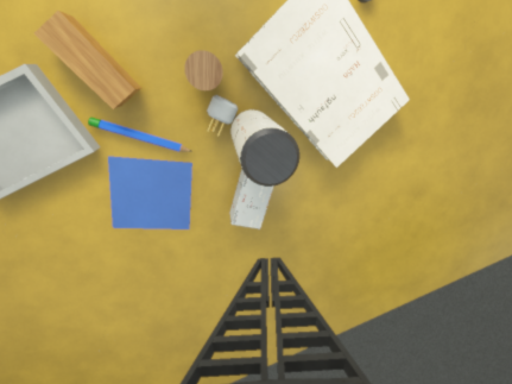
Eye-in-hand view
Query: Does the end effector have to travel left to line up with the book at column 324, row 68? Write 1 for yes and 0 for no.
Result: 0
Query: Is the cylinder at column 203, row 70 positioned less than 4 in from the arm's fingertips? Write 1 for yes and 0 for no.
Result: 0
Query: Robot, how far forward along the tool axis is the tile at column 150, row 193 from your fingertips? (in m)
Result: That'd be 0.231 m.
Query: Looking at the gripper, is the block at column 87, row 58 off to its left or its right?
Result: Should be left.
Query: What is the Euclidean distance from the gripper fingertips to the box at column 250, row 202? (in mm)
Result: 250 mm, roughly.
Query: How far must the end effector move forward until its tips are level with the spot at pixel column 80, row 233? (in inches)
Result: Still 8.3 in.
